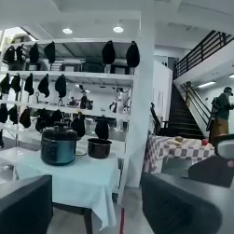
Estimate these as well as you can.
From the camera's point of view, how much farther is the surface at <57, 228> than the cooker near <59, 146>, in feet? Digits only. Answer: 0.5
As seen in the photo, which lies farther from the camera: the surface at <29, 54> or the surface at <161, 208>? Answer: surface at <29, 54>
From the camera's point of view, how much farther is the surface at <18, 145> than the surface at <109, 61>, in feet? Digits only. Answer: 2.7
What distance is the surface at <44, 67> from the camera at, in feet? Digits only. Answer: 5.8
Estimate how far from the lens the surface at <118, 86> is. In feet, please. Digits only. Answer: 6.7
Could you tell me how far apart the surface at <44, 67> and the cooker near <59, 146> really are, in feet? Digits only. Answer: 4.7
